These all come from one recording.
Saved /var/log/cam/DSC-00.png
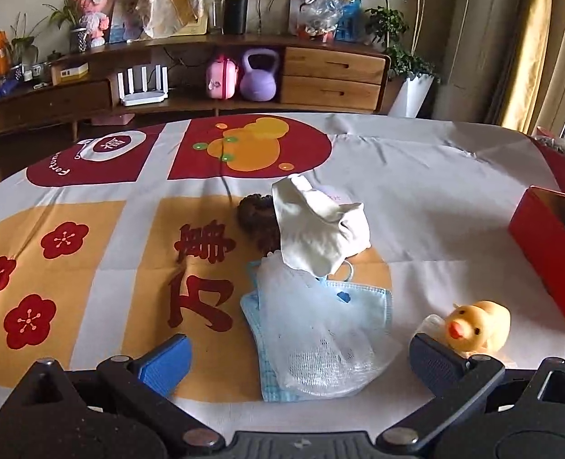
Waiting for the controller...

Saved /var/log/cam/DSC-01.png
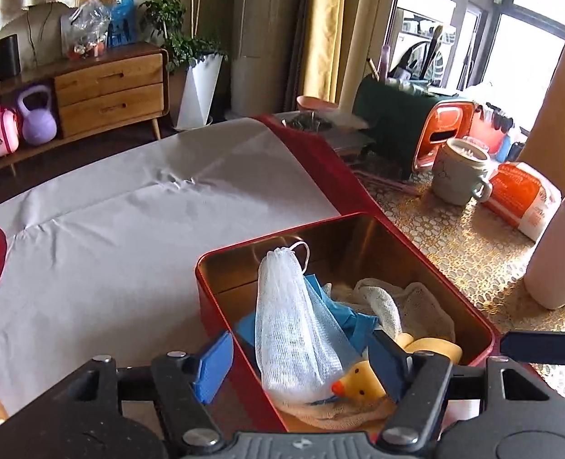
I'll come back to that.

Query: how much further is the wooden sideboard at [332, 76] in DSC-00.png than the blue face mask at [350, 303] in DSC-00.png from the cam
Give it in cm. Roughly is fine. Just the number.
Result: 127
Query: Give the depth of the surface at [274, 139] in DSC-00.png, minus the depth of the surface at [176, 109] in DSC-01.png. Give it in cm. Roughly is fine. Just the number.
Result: -108
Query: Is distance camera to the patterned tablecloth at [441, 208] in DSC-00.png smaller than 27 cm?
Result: No.
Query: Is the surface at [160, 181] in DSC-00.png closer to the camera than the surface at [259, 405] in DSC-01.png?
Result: No.
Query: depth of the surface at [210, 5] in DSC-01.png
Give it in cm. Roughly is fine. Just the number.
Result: 142
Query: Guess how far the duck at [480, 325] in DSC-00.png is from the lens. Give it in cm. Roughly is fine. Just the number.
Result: 16
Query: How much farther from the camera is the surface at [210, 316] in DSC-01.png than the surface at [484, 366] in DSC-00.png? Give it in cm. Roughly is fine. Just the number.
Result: 17
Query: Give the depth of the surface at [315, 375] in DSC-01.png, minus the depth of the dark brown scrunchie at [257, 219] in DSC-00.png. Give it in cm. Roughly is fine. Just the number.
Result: -11
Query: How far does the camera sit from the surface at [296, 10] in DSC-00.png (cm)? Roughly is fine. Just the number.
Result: 154
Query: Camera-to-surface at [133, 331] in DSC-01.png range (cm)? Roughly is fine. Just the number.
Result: 27
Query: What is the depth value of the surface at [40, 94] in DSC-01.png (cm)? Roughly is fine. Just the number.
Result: 111
